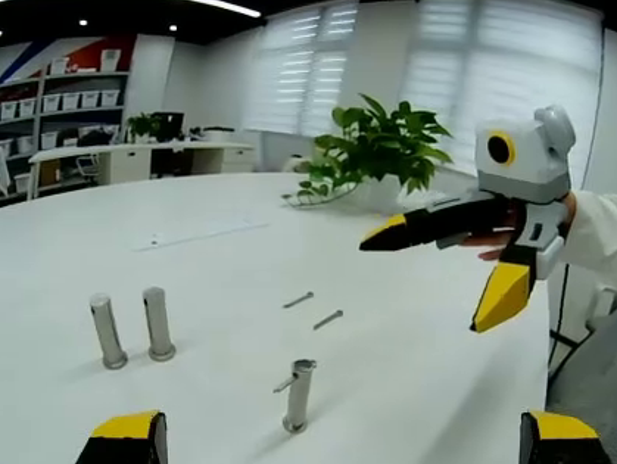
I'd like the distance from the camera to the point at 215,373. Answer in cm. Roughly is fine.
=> 24 cm
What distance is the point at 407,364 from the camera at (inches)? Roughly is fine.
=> 11 in
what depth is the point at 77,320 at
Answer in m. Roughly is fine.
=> 0.26 m
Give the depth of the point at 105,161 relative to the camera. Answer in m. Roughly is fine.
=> 2.47 m
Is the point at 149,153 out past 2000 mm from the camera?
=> yes
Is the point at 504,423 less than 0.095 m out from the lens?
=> no
